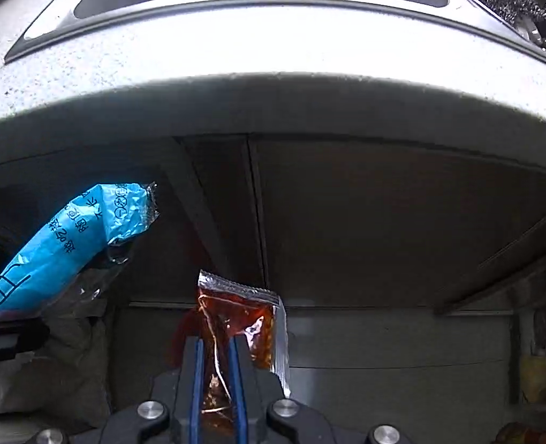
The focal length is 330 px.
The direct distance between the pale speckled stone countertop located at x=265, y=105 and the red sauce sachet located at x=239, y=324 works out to 11.8 centimeters.
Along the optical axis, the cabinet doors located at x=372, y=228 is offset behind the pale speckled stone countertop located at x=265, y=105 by 21.6 centimeters.
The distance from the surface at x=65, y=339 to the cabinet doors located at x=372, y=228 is 70.9 centimeters.
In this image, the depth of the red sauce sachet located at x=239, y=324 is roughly 12.5 centimeters.
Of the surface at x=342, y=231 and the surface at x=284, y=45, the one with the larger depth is the surface at x=342, y=231.
